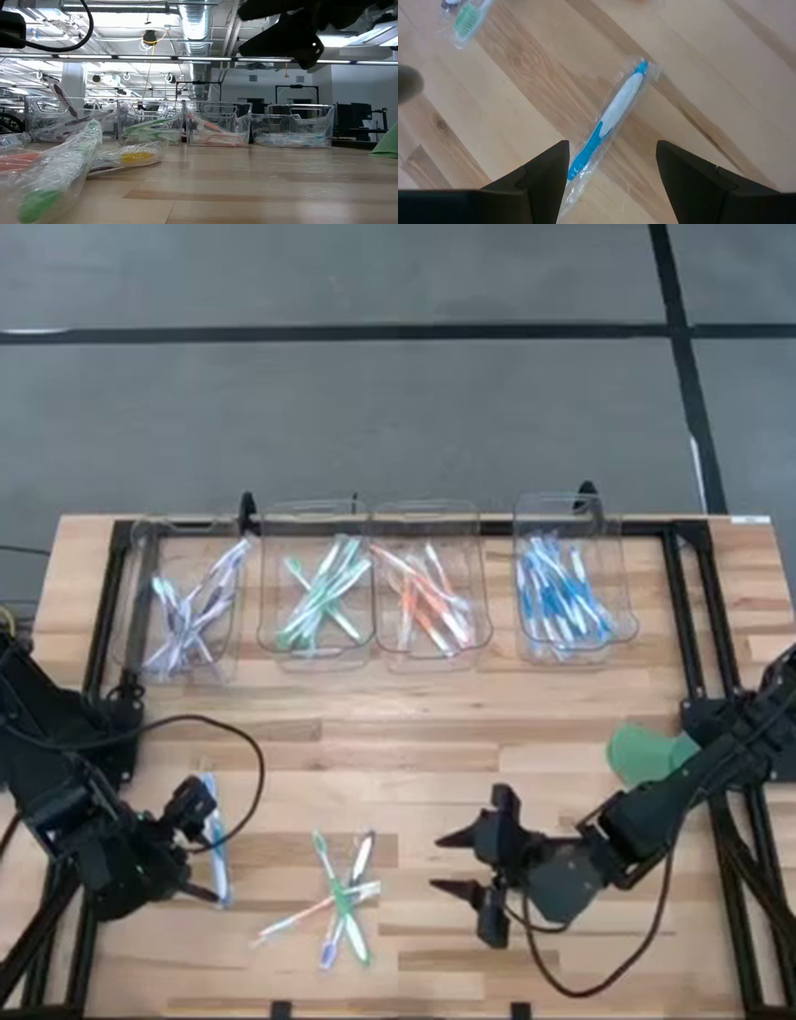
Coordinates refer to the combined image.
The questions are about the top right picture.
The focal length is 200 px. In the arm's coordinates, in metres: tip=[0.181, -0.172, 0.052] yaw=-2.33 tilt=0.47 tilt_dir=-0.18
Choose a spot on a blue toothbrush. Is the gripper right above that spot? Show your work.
Blue toothbrush: at (612, 121)
Where the gripper would land: (630, 139)
Error right in the picture ≈ -0.014 m
Error up in the picture ≈ 0.015 m
Picture right, in the arm's axes = (cos(yaw), sin(yaw)) = (cos(-2.33), sin(-2.33)) = (-0.688, -0.725)
Picture up, in the arm's axes = (-sin(yaw), cos(yaw)) = (0.725, -0.688)
Move = error right × picture right + error up × picture up = -0.014 × (-0.688, -0.725) + 0.015 × (0.725, -0.688) = (0.021, 0.000) m
Target = tip + move = (0.181, -0.172) + (0.021, 0.000) = (0.202, -0.172) m
Distance to move = √(0.021² + 0.000²) = 0.021 m
Lined up (within 0.02 m)? 0.021 ≥ 0.02, so no
